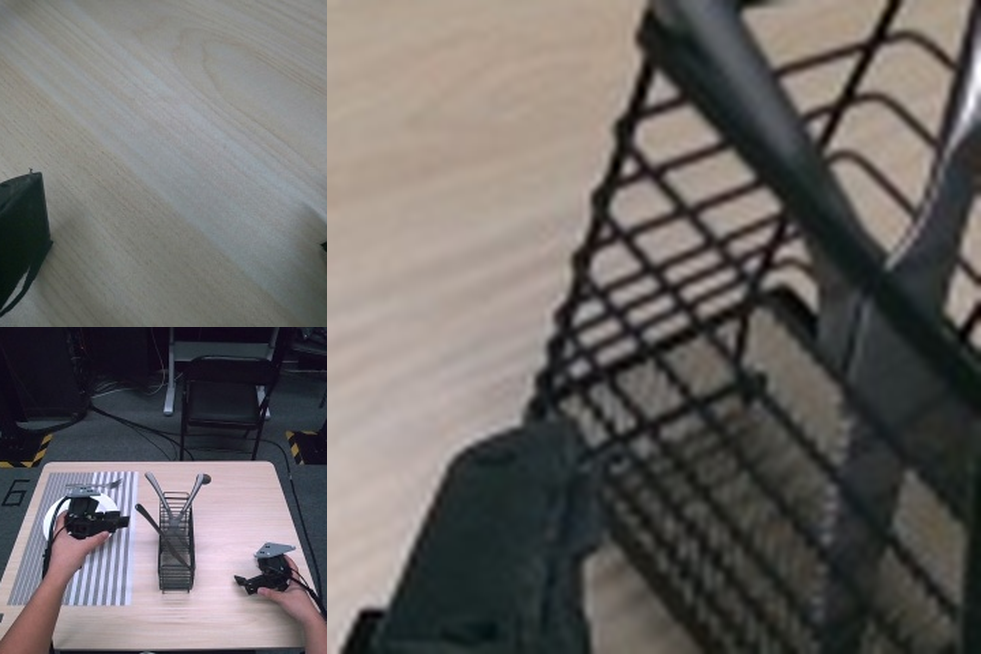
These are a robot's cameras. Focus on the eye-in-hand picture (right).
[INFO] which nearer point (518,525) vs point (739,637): point (518,525)
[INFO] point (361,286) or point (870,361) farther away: point (361,286)
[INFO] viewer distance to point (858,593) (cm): 25.4
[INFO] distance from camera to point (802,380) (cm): 35.2
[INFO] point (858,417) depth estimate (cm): 24.3
